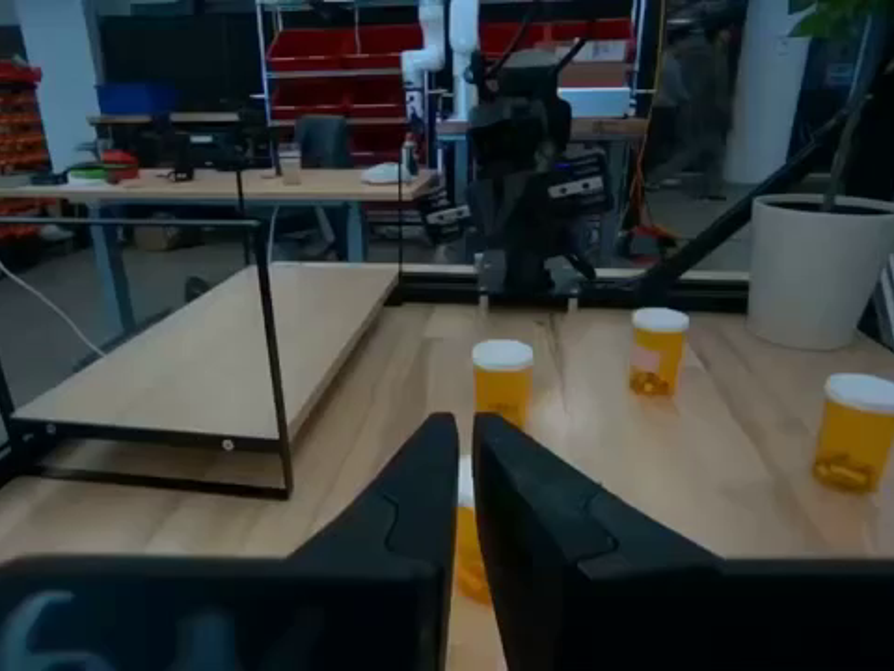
To reach the white cap at pixel (x=863, y=392), the hand has to go right.
Moving straight along its axis, the tool tip reaches the level of the white cap at pixel (x=863, y=392) after 24.8 cm.
